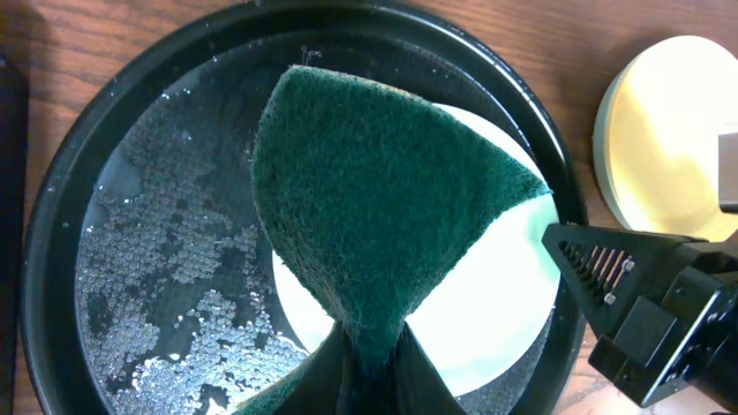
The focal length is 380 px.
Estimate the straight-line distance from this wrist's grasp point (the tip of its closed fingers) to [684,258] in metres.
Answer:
0.157

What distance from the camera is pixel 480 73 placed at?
272 mm

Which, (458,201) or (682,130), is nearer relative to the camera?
(458,201)

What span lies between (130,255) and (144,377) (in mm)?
71

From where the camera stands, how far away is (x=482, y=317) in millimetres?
267

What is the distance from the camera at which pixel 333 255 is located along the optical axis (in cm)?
8.0

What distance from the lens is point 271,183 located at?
0.276 ft

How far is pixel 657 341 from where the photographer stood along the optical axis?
0.501 ft

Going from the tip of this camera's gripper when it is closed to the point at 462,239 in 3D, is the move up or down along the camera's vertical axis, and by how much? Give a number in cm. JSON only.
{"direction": "up", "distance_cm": 2.7}

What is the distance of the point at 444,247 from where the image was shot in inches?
3.20

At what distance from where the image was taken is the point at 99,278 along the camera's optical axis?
0.684 ft

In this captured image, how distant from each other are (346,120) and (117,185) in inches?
7.51

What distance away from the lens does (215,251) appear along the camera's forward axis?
0.226 metres

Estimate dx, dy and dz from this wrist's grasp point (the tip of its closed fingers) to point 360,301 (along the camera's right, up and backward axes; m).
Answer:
(-0.001, 0.014, 0.016)

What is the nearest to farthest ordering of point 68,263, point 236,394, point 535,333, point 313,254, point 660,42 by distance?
point 313,254, point 68,263, point 236,394, point 535,333, point 660,42

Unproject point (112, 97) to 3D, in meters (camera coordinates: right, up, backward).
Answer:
(-0.138, 0.059, -0.198)

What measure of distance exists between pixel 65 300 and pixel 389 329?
0.210 m

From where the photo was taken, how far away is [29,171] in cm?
20.2

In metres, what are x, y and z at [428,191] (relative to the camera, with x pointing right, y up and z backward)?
(0.012, 0.003, -0.081)

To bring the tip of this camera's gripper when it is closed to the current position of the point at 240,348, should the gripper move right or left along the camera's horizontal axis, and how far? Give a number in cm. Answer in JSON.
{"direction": "left", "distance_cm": 8.0}

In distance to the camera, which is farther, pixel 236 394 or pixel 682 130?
pixel 682 130

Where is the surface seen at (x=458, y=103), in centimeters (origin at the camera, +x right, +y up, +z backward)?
(6.3, 7.7, -27.4)

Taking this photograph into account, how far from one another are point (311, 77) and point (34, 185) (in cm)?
21.1

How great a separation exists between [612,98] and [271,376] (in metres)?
0.331

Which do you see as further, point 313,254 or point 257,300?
point 257,300

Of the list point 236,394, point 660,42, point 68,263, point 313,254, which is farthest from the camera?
point 660,42

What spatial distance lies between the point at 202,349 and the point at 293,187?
18.8 centimetres
